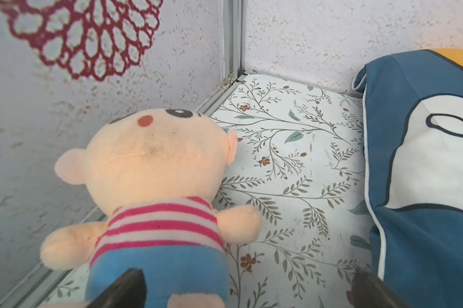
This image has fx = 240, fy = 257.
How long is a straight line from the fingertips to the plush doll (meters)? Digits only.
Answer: 0.107
